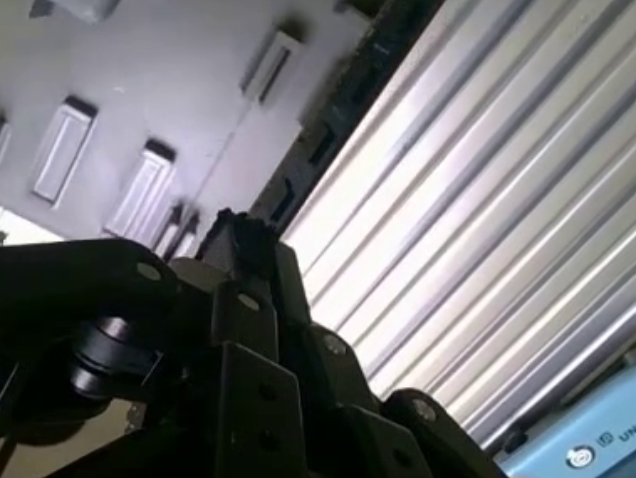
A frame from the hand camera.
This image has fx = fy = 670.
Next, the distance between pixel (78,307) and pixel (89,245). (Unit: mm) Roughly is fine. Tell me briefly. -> I'd say 16 millimetres.
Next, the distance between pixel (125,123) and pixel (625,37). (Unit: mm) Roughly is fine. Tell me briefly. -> I'd say 259 millimetres.
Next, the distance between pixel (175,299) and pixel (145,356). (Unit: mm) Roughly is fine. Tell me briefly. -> I'd say 10 millimetres.
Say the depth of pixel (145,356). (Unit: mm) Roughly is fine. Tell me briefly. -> Roughly 103 millimetres.
